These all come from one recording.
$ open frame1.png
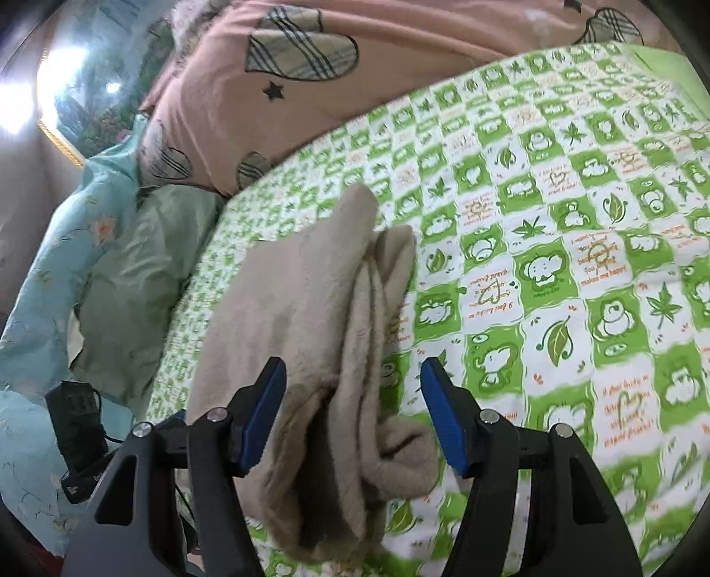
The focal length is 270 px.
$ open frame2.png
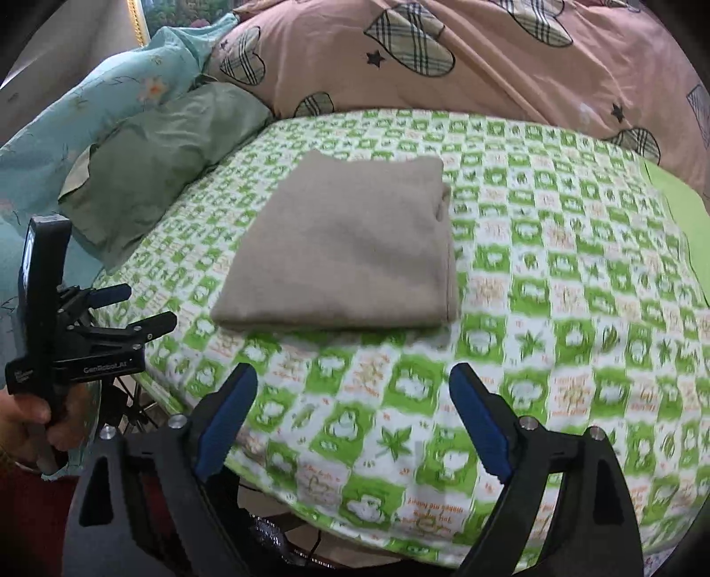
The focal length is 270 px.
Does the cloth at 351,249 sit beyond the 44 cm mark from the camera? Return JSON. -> {"value": false}
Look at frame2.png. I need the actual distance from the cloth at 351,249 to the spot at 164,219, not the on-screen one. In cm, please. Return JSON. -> {"value_cm": 50.4}
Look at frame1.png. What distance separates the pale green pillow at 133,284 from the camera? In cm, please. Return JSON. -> {"value_cm": 49.1}
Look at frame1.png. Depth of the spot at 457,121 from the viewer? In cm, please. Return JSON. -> {"value_cm": 26.8}
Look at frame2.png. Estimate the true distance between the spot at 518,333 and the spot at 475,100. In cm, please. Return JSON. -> {"value_cm": 51.9}
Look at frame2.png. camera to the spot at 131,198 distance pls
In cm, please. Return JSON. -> {"value_cm": 44.0}
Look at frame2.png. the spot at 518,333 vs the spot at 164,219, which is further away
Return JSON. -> {"value": "spot at 164,219"}
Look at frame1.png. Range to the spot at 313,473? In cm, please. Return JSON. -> {"value_cm": 12.4}
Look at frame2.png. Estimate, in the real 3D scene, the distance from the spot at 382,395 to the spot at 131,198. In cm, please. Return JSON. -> {"value_cm": 64.6}
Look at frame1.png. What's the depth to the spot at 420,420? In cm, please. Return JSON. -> {"value_cm": 14.2}
